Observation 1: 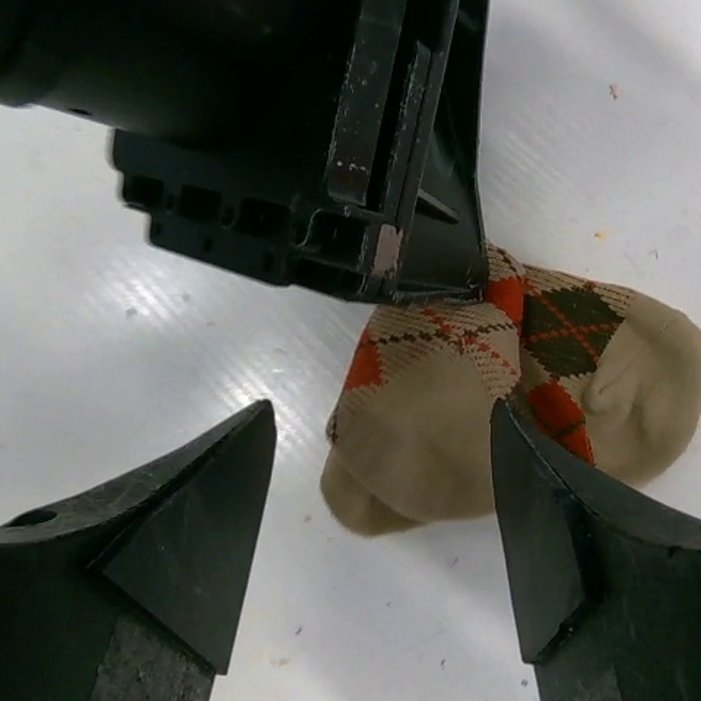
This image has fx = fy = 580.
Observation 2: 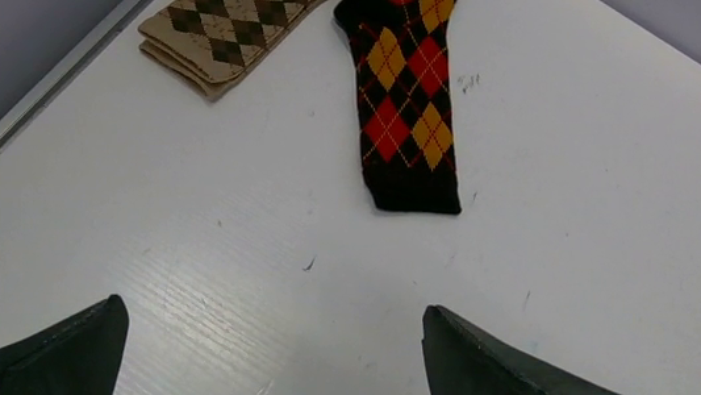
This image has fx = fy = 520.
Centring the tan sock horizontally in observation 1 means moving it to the left.
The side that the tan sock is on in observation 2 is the left.
